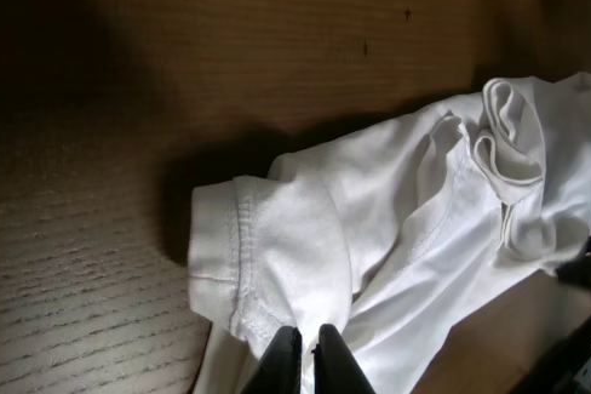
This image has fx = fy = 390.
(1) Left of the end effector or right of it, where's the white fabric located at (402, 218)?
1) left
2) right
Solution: 2
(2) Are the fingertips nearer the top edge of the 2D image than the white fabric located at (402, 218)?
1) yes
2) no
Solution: 2
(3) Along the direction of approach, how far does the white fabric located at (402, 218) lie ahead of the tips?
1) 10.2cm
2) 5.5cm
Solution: 1
